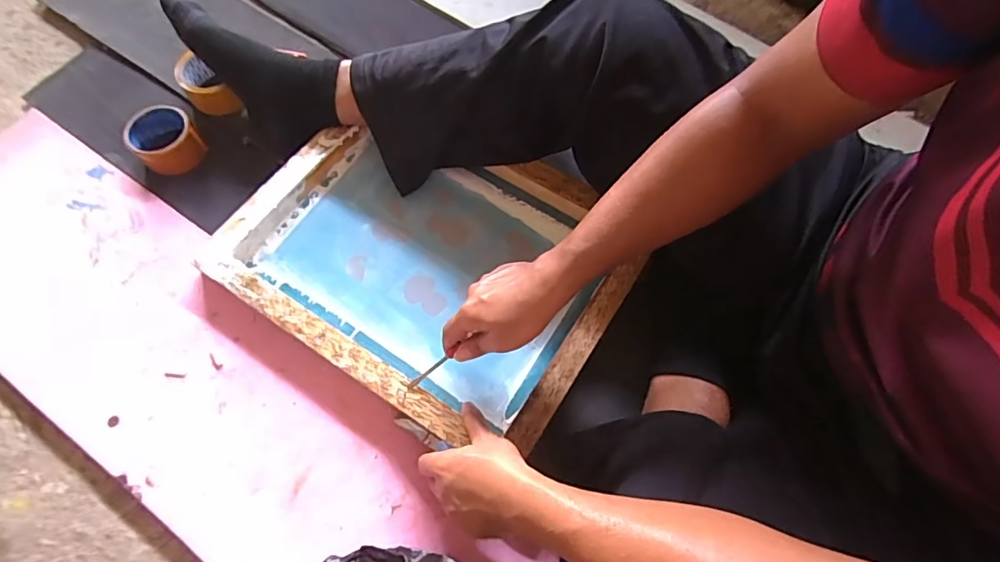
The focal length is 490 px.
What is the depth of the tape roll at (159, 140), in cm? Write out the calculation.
Endpoints: (138, 112), (194, 168)
Actual span: about 11.2 cm
Apparent span = sqrt((194 - 138)^2 + (168 - 112)^2) = 79 px
Depth = focal length * actual span / apparent span = 490 * 11.2 / 79 = 69.5 cm
